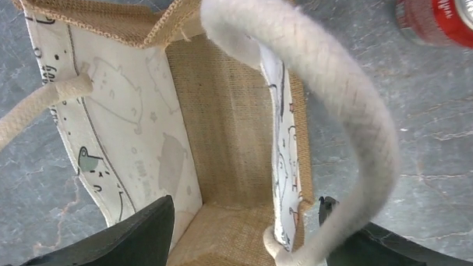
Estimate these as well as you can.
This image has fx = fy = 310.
To bring the tool in line with the can located at (437,15), nudge it right.
